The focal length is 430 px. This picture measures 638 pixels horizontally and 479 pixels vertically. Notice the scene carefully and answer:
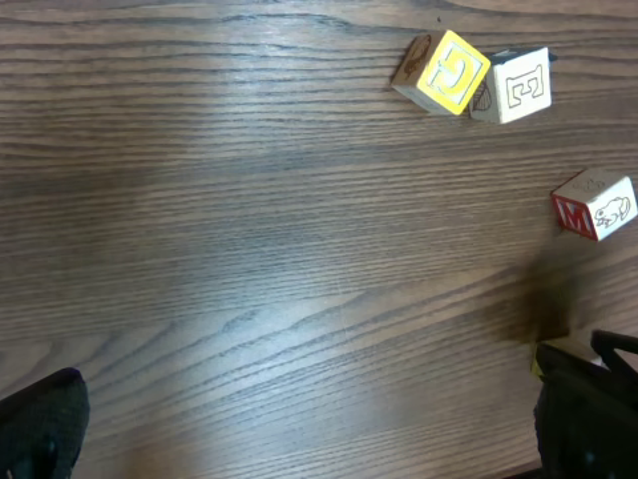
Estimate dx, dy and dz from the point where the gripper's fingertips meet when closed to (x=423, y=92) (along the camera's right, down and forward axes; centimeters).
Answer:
(5.4, -10.4, 11.4)

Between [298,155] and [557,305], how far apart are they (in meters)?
0.227

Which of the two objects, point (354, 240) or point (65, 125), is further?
point (354, 240)

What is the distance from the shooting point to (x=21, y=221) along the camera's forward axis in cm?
21.1

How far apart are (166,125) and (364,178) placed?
4.37 inches

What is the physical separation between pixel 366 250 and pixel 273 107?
10.1 cm

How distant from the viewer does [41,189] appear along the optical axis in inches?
8.19

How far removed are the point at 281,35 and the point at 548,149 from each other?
17.9 cm

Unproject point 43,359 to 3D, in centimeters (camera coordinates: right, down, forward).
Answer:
(-15.7, 6.8, 23.8)

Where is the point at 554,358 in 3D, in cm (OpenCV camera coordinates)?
(15.8, 8.0, 29.2)

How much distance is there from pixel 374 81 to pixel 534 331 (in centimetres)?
22.3

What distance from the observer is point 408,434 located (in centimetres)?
33.0

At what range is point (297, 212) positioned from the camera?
0.807 feet

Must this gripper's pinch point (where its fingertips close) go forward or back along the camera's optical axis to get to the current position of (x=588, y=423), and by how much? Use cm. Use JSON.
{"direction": "back", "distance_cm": 1.7}

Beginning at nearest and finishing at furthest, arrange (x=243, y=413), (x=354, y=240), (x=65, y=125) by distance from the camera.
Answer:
(x=65, y=125) < (x=354, y=240) < (x=243, y=413)

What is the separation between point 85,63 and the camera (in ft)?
0.640

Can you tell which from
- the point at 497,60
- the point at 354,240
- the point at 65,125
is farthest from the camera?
the point at 354,240

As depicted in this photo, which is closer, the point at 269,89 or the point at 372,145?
the point at 269,89

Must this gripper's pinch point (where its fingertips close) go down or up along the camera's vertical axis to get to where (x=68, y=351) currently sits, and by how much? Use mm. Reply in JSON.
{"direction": "down", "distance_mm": 30}

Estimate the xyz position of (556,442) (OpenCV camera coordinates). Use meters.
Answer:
(0.048, 0.041, 0.088)

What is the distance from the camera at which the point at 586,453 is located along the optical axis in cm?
7.9

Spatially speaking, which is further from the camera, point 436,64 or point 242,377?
point 242,377

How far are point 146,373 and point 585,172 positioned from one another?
0.998 ft

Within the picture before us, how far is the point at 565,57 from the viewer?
0.838ft

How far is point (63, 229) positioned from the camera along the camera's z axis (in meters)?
0.217

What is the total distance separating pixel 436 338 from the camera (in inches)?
11.97

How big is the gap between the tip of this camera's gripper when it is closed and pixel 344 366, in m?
0.205
